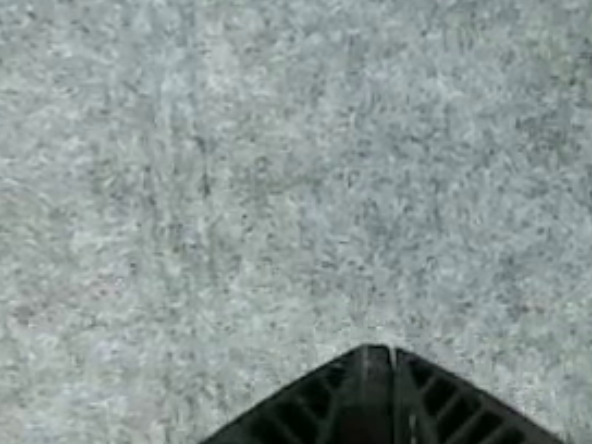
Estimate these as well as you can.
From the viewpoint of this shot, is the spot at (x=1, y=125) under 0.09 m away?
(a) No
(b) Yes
(a) No
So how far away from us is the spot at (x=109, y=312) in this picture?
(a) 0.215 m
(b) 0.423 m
(a) 0.215 m
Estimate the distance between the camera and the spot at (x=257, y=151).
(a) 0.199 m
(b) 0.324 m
(a) 0.199 m
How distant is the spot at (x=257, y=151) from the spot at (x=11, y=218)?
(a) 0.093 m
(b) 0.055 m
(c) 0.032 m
(b) 0.055 m
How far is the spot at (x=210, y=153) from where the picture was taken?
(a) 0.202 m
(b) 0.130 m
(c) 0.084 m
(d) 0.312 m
(a) 0.202 m
